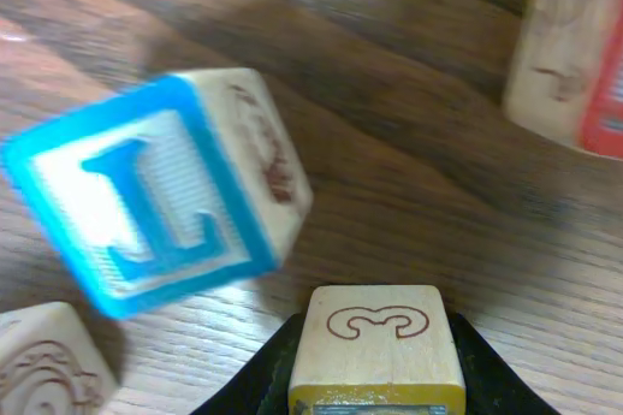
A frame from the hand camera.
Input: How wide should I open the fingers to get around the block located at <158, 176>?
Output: About 29 millimeters
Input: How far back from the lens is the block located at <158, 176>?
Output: About 53 millimeters
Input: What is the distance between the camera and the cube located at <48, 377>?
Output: About 86 millimeters
